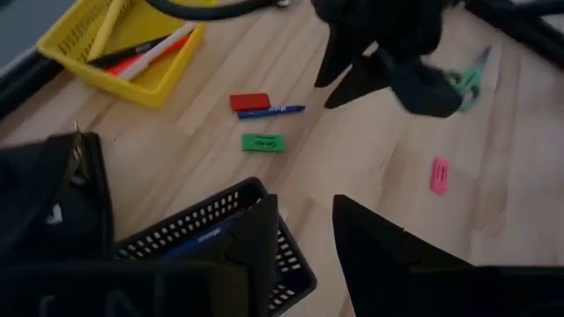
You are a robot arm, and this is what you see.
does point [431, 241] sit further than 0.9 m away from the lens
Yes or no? no
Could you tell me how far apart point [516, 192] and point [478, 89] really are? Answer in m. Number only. 0.177
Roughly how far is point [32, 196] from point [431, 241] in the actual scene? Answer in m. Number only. 0.393
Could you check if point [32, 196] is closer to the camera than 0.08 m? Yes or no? no
